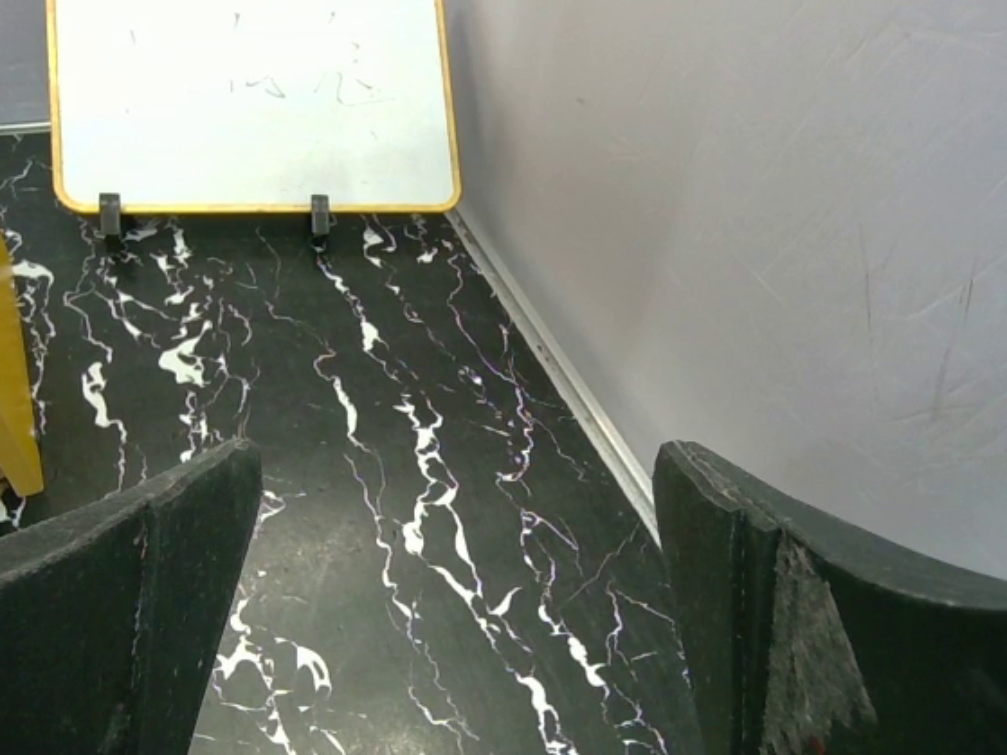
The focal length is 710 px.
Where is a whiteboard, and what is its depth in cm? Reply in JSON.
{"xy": [224, 81], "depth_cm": 53.9}
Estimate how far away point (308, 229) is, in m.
0.570
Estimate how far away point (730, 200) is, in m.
0.379
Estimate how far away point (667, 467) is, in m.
0.140
